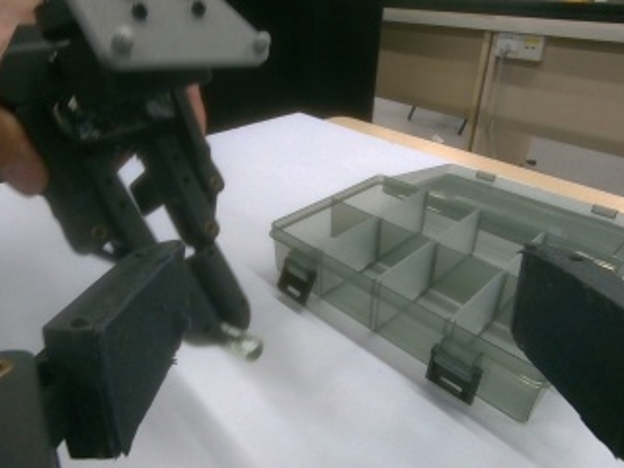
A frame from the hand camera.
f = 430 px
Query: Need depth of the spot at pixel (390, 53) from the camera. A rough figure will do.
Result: 109 centimetres
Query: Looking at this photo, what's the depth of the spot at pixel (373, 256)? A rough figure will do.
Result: 33 centimetres
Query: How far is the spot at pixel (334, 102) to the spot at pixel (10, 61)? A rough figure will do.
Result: 80 centimetres
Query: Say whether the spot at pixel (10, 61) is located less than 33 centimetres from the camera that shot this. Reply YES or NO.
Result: YES
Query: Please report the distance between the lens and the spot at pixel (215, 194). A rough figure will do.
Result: 19 centimetres
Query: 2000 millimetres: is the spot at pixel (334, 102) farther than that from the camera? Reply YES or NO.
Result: NO
